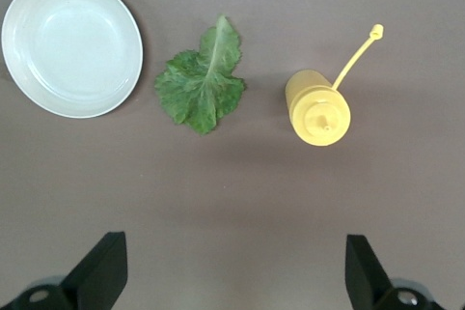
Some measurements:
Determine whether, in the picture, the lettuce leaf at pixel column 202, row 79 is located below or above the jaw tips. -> Above.
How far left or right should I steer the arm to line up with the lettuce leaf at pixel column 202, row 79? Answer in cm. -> Left by 7.5cm.
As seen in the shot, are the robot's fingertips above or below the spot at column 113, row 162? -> Below.
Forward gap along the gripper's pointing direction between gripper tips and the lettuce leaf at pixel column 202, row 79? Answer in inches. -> 15.0in.
